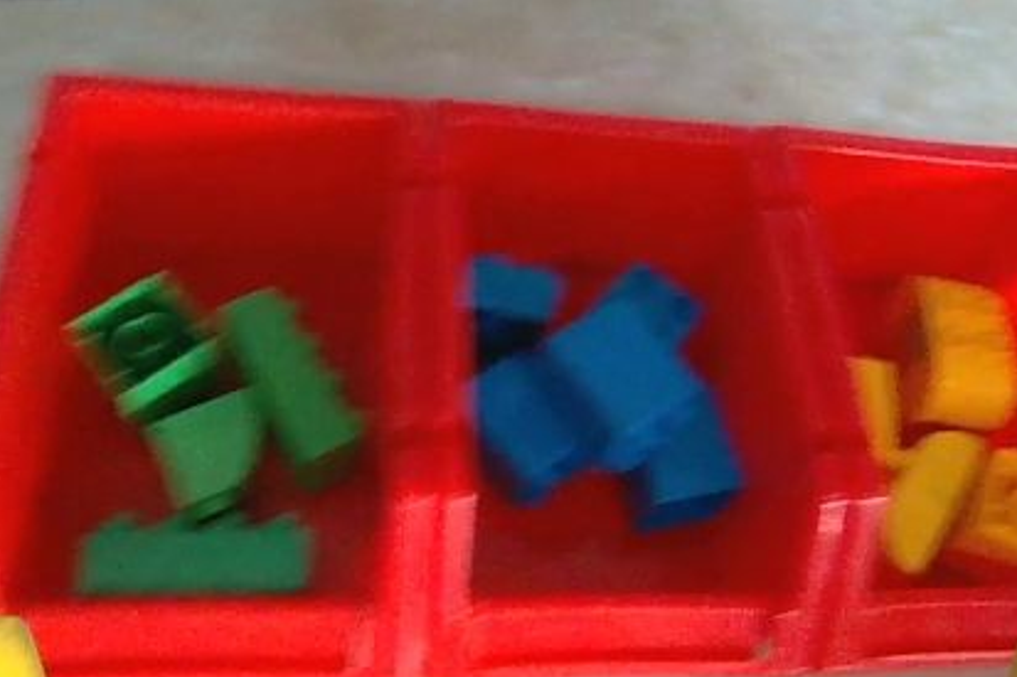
Which is the shorter object by length in real life, the long bright red plastic tray at pixel <348, 203> or the blue brick at pixel <540, 441>?
Answer: The blue brick.
Find the blue brick at pixel <540, 441> in the image. Is the blue lego at pixel <693, 473> to the right or left of it?
Answer: Right.
in the photo, does the long bright red plastic tray at pixel <348, 203> have to go down or up to get to the blue lego at pixel <693, 473>?
Answer: Down.
Tell me if the blue brick at pixel <540, 441> is up or down from the long bright red plastic tray at pixel <348, 203> in this photo.
Answer: Down.
Which way across the photo must the blue lego at pixel <693, 473> be dragged so that it reaches the long bright red plastic tray at pixel <348, 203>? Answer right or left.
Answer: Left.
